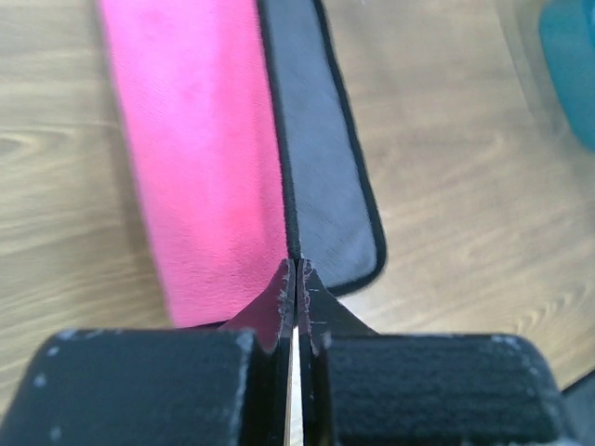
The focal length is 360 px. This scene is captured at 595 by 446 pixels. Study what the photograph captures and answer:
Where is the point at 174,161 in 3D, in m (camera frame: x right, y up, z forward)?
(-0.078, 0.036, 0.223)

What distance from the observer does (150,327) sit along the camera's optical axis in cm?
21.8

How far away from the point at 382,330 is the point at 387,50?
0.24 m

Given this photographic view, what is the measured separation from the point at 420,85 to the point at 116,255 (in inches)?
11.33

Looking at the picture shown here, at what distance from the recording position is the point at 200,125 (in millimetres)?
232

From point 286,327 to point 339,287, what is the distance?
0.19 m

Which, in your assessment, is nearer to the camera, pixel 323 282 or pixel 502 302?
pixel 323 282

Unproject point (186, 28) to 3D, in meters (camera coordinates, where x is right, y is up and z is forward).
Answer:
(-0.077, 0.130, 0.245)

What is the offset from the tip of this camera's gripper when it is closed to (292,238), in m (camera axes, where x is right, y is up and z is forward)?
(-0.001, 0.010, -0.001)

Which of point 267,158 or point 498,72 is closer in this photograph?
point 267,158

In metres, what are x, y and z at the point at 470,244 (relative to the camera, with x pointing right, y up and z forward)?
(0.152, -0.022, 0.319)

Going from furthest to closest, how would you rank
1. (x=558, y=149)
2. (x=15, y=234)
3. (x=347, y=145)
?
1. (x=558, y=149)
2. (x=347, y=145)
3. (x=15, y=234)

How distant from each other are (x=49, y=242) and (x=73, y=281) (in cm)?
2.6

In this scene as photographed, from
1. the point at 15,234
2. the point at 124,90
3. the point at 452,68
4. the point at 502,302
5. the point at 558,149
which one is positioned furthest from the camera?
the point at 558,149

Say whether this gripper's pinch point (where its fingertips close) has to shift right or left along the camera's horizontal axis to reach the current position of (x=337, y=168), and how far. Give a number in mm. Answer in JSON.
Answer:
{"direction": "right", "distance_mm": 31}

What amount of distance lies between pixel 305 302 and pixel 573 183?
1.361ft

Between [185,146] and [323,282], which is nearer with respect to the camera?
[185,146]

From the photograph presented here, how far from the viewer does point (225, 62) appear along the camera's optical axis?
9.74 inches

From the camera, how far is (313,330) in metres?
0.08

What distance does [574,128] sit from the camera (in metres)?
0.40

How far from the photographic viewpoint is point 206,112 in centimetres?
23.5

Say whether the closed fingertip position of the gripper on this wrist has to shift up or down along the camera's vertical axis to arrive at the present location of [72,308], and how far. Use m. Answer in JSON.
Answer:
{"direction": "down", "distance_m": 0.034}

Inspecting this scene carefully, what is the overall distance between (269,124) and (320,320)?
0.614 ft

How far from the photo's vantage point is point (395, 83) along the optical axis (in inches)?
12.58

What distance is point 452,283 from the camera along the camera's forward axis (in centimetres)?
30.5

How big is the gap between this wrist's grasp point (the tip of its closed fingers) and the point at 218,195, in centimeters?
9.6

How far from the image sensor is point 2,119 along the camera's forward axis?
0.21 meters
